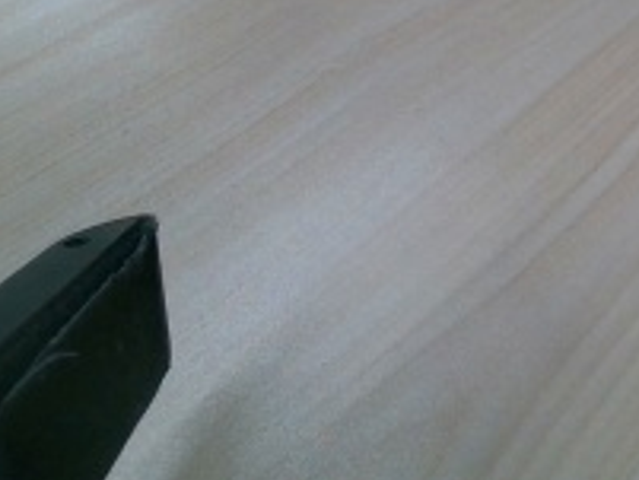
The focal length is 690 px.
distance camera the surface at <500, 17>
The depth is 17.5 centimetres.
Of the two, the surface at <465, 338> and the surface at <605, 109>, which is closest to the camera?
The surface at <465, 338> is nearer the lens.
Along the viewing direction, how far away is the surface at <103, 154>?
I'd estimate 15.3 centimetres.
